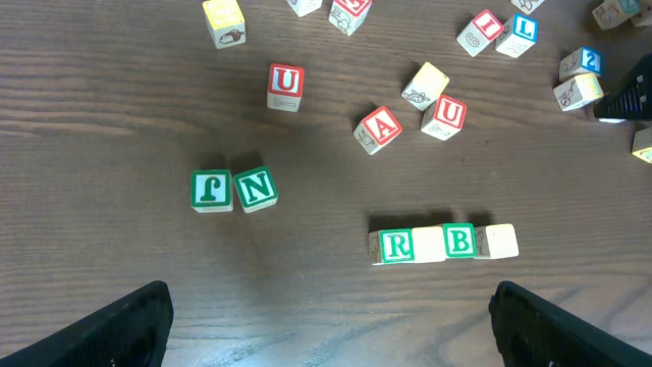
- Treating the picture as a map oriented with south at the top, which is further south: the green cube @ [211, 194] or the paler cube @ [520, 36]?
- The paler cube.
- To widen the gap between the paler cube @ [520, 36] and the green cube @ [211, 194], which way in the picture should the paler cube @ [520, 36] be slid, left or right?
- Right.
- In standard image coordinates, where y grows downward, which of the green cube @ [211, 194] or the paler cube @ [520, 36] has the smaller y value?
- The paler cube.
- In the camera view, is neither 'the gripper is right of the green cube @ [211, 194]' nor 'the green cube @ [211, 194] is left of the gripper' false?
- Yes.
- From the wrist camera's view, which side of the paler cube @ [520, 36] faces toward the gripper: right or left?
- Left.
